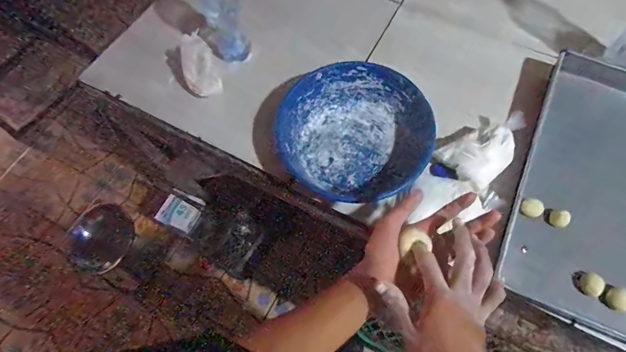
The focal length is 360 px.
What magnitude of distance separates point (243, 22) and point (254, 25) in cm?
2.4

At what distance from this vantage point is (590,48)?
2.201 feet

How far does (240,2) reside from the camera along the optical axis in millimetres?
667

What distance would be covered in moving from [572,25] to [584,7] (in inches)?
1.35

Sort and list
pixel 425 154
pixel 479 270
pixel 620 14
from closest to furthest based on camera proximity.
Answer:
pixel 479 270 → pixel 425 154 → pixel 620 14

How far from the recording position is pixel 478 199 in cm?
58.5

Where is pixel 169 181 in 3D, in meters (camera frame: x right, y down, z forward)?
(-0.246, 0.010, 0.640)

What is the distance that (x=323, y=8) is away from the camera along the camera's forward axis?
757mm

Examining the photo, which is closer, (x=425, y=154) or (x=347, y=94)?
(x=425, y=154)

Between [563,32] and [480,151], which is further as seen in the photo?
[563,32]

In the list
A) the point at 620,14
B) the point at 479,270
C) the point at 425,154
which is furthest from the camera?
the point at 620,14

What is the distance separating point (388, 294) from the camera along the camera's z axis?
1.299 ft

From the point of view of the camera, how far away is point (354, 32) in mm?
800

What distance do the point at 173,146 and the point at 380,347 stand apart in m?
0.459

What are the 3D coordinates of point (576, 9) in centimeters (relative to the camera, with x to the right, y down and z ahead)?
(51.2, -32.2, 66.4)

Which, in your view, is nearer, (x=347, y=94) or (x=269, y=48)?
(x=347, y=94)

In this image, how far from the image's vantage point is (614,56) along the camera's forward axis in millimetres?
621

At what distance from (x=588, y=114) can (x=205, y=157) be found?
2.283ft

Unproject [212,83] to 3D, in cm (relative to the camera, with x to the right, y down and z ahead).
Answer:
(-18.7, -17.2, 69.2)

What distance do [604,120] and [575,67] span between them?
11.4 centimetres

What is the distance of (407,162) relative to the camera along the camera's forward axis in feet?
1.977

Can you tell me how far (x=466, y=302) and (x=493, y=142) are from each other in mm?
310

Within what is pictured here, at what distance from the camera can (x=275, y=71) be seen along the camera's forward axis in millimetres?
805
